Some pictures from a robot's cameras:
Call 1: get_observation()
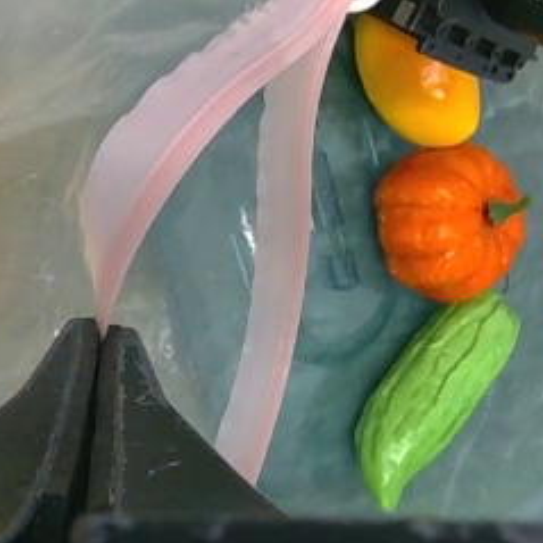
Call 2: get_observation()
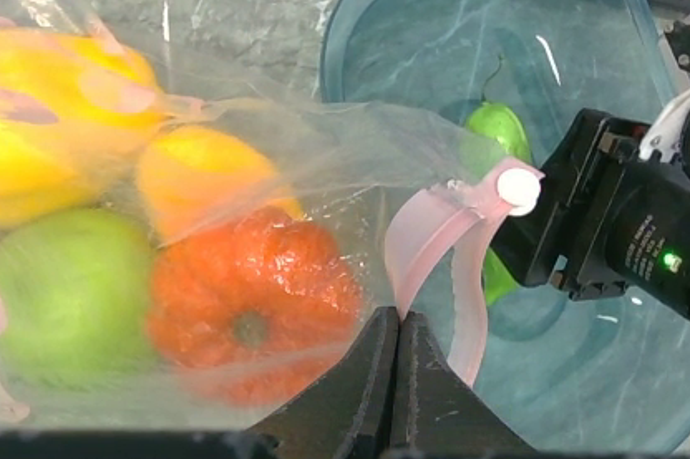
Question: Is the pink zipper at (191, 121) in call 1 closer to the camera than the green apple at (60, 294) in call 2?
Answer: Yes.

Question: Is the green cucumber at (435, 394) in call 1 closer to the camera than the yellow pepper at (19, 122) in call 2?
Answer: No.

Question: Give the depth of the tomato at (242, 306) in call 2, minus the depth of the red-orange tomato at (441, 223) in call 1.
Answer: -0.175 meters.

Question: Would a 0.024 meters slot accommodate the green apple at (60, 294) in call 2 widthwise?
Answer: No.

